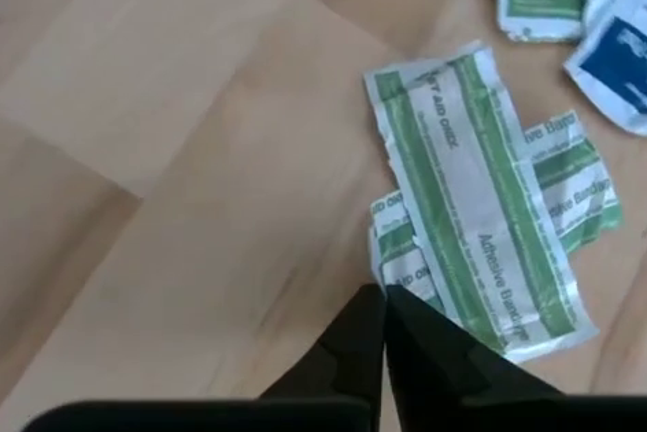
Estimate depth: the green-striped adhesive bandage packet at x=481, y=213. Answer in cm.
11.8
How long is the green-striped adhesive bandage packet at x=481, y=213 from one end to the other? Answer in cm.
8.3
